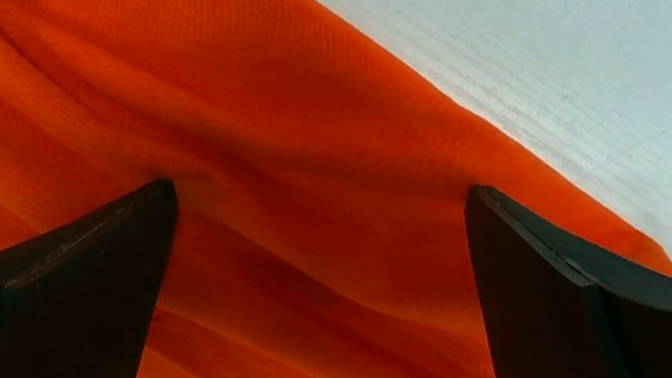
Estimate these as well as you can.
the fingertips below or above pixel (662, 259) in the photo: above
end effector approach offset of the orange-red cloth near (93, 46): 2 cm
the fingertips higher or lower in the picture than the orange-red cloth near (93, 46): lower
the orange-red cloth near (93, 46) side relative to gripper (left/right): left
